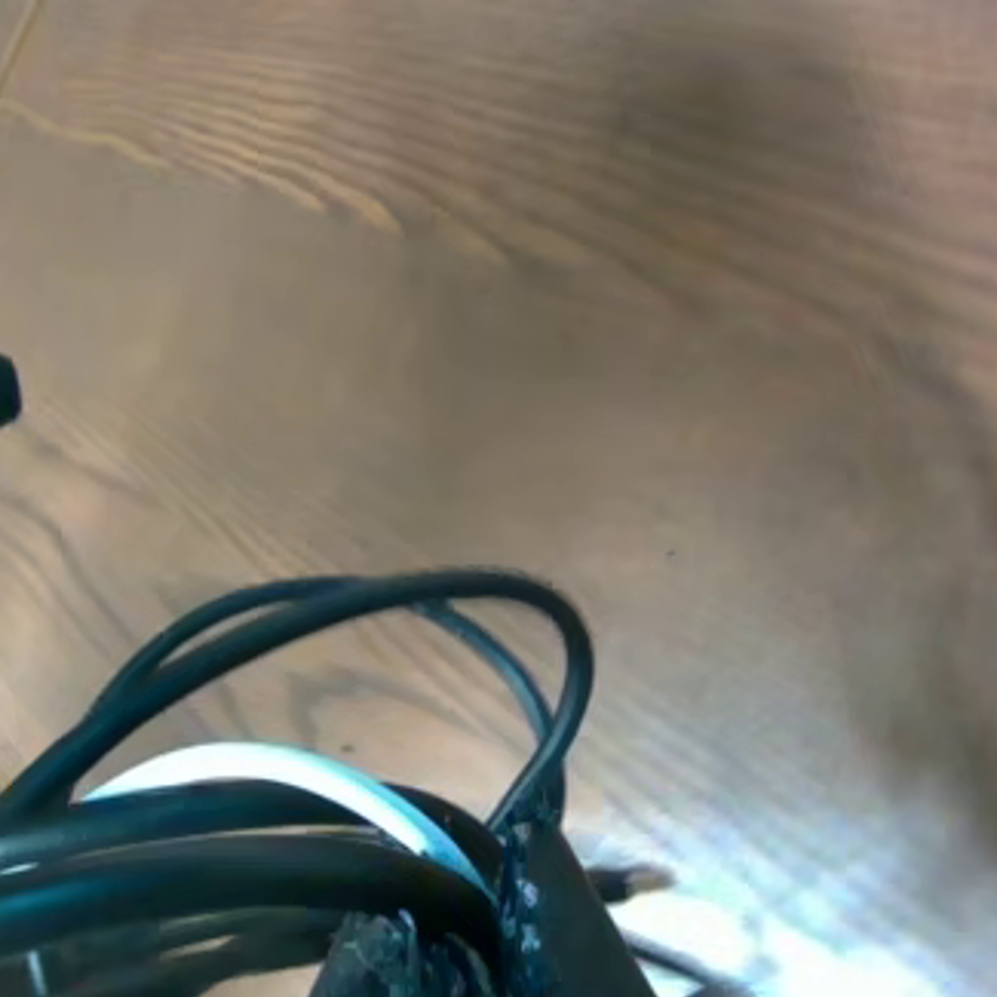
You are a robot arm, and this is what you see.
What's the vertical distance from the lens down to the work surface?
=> roughly 13.1 inches
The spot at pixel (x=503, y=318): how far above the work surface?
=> roughly 0.0 inches
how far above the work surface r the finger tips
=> roughly 9.9 inches
